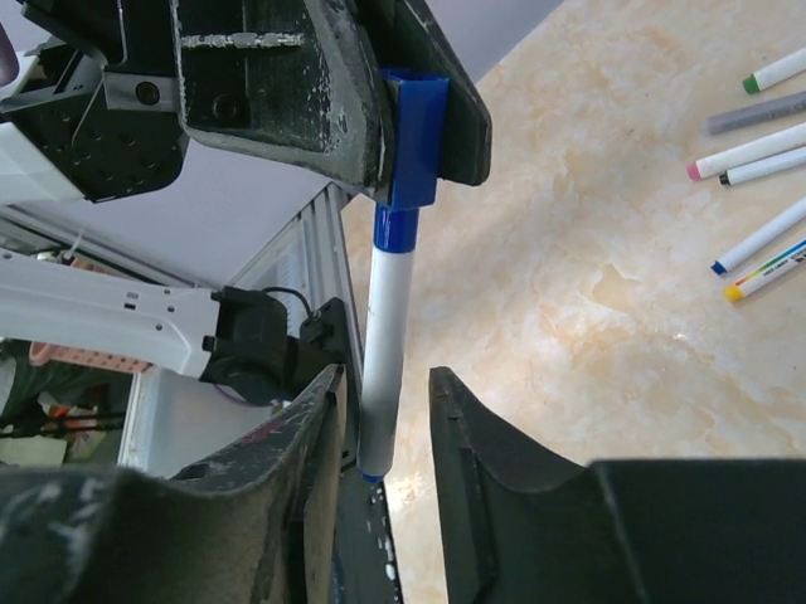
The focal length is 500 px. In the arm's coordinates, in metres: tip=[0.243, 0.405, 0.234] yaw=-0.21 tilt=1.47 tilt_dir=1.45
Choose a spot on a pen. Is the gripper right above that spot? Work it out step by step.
Pen: at (776, 267)
Where the gripper would land: (637, 492)
Offset right in the picture: about 0.109 m
Offset up in the picture: about 0.104 m
Picture right, in the arm's axes = (cos(yaw), sin(yaw)) = (cos(-0.21), sin(-0.21)) = (0.978, -0.208)
Picture up, in the arm's axes = (-sin(yaw), cos(yaw)) = (0.208, 0.978)
Move = offset right * picture right + offset up * picture up = 0.109 * (0.978, -0.208) + 0.104 * (0.208, 0.978) = (0.128, 0.079) m
Target = tip + move = (0.243, 0.405) + (0.128, 0.079) = (0.371, 0.484) m
Length of the move = sqrt(0.128^2 + 0.079^2) = 0.150 m
Lined up (within 0.02 m)? 0.150 >= 0.02, so no
